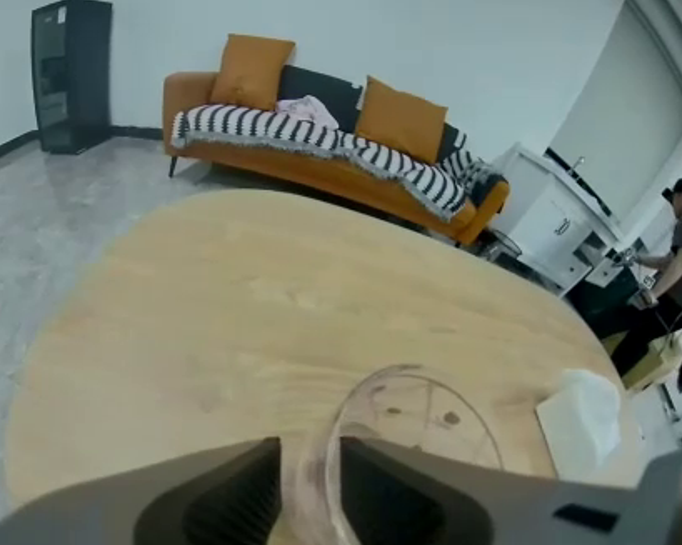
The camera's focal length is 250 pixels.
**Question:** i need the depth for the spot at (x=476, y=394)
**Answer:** About 0.22 meters

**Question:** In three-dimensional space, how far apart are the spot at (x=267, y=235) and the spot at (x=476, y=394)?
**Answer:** About 0.28 meters

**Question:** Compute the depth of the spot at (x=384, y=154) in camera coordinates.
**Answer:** About 1.24 meters

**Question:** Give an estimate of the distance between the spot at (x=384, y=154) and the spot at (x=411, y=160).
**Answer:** About 0.19 meters

